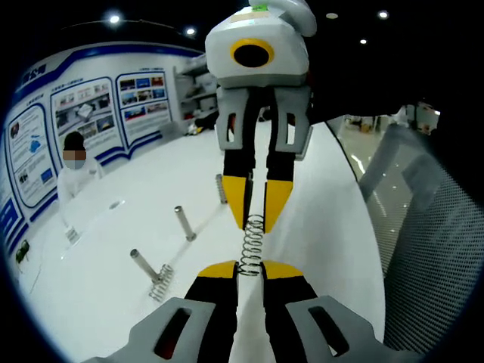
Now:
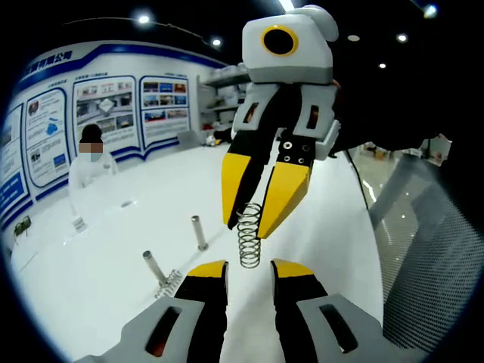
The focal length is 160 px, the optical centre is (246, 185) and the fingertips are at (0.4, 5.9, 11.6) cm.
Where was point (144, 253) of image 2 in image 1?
[132, 252]
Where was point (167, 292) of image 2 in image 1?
[161, 289]
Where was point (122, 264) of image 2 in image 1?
[115, 266]
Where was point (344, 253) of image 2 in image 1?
[337, 231]
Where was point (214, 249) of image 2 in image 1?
[201, 237]
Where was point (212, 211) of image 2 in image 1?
[199, 200]
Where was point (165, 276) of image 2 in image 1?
[156, 272]
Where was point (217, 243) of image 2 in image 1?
[204, 231]
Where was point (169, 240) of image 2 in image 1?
[157, 235]
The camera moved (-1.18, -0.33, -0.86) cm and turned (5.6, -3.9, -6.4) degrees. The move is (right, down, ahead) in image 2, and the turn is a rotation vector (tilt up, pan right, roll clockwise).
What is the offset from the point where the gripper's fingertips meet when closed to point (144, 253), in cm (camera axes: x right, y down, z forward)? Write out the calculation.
In image 1: (132, 252)
Lens distortion: too large to triangulate
Estimated depth ≈ 14.2 cm
Right of the camera ≈ -11.4 cm
Down from the camera ≈ 7.7 cm
From the fingertips = (right, down, depth) − fingertips = (-11.4, 7.7, 14.2) − (0.4, 5.9, 11.6) = (-11.8, 1.8, 2.6) cm
Would closing now pinch that exact spot? no
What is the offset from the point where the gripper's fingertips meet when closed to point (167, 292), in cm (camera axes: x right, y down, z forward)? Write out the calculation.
In image 1: (161, 289)
Lens distortion: too large to triangulate
Estimated depth ≈ 15.0 cm
Right of the camera ≈ -9.9 cm
Down from the camera ≈ 13.4 cm
From the fingertips = (right, down, depth) − fingertips = (-9.9, 13.4, 15.0) − (0.4, 5.9, 11.6) = (-10.3, 7.5, 3.4) cm
Would closing now pinch that exact spot? no
